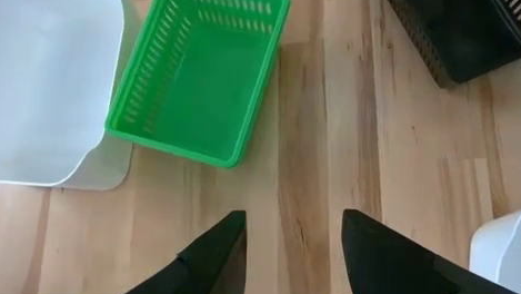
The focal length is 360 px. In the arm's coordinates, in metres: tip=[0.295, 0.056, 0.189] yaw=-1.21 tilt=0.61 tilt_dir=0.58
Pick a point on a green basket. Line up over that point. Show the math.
Green basket: pixel (199, 68)
Where the gripper would land: (316, 246)
Gap right in the picture ≈ -0.109 m
Gap up in the picture ≈ 0.174 m
Picture right, in the arm's axes = (cos(yaw), sin(yaw)) = (cos(-1.21), sin(-1.21)) = (0.353, -0.936)
Picture up, in the arm's axes = (-sin(yaw), cos(yaw)) = (0.936, 0.353)
Move = gap right * picture right + gap up * picture up = -0.109 * (0.353, -0.936) + 0.174 * (0.936, 0.353) = (0.124, 0.163) m
New position = tip + move = (0.295, 0.056) + (0.124, 0.163) = (0.419, 0.219) m
Distance to move = sqrt(0.124^2 + 0.163^2) = 0.205 m
Lined up to begin with (within 0.02 m)? 0.205 >= 0.02, so no
